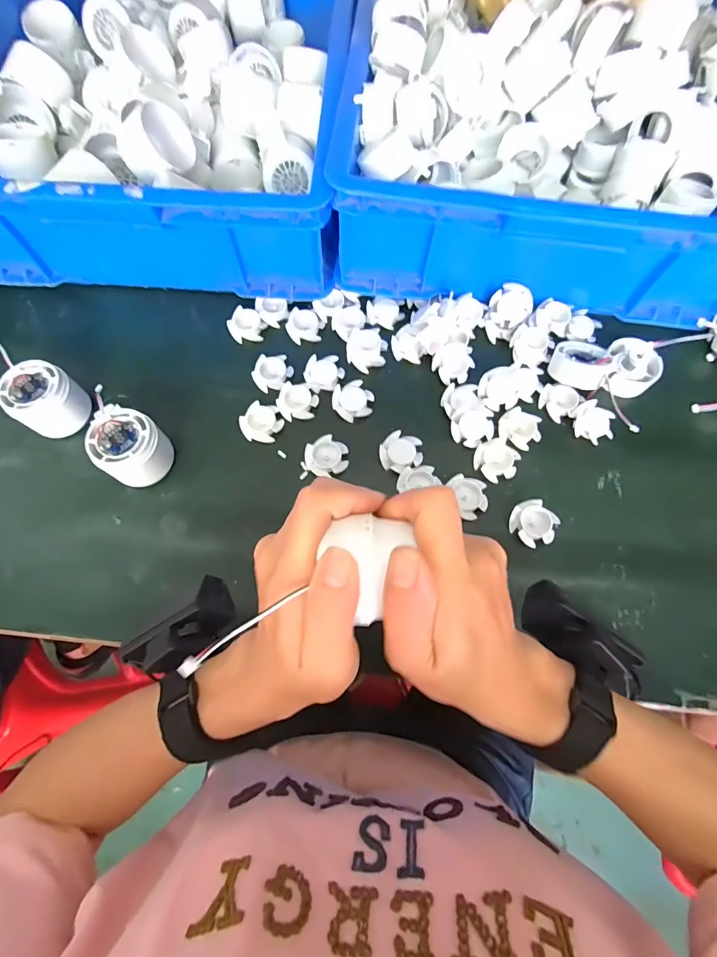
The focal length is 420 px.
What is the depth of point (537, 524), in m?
0.376
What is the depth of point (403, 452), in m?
0.402
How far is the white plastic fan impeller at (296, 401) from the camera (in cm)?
42.7
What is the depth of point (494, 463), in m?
0.400
